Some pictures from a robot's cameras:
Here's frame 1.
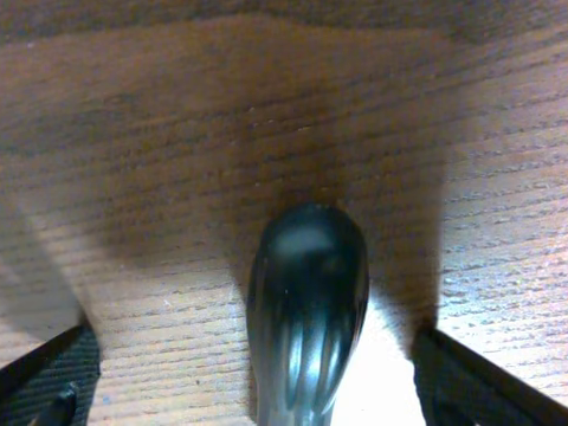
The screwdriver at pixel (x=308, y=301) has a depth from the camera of 63 mm.
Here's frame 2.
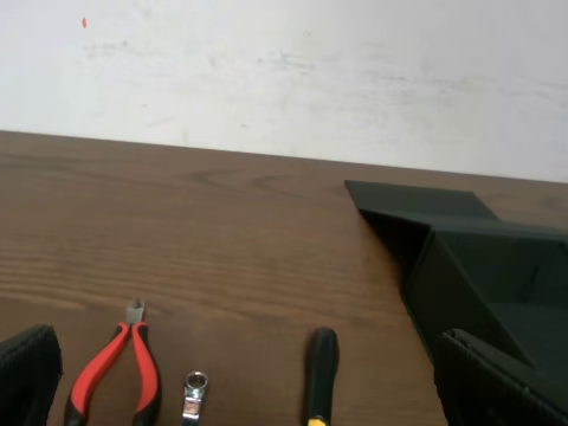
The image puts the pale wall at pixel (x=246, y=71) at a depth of 539 mm.
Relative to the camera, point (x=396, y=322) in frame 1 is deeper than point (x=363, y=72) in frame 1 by 25 mm.
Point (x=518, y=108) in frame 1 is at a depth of 73 mm.
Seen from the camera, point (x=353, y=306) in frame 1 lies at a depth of 67 mm.
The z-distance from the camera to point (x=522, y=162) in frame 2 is 669 mm.
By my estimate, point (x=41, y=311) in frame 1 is 87 mm from the camera.
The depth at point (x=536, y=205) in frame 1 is 82 mm.
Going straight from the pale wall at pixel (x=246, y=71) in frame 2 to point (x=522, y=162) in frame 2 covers 478 mm.
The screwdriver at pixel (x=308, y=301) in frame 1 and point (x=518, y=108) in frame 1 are 52 mm apart.
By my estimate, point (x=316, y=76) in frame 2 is 553 mm from the camera.
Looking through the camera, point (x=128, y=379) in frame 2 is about 253 mm away.
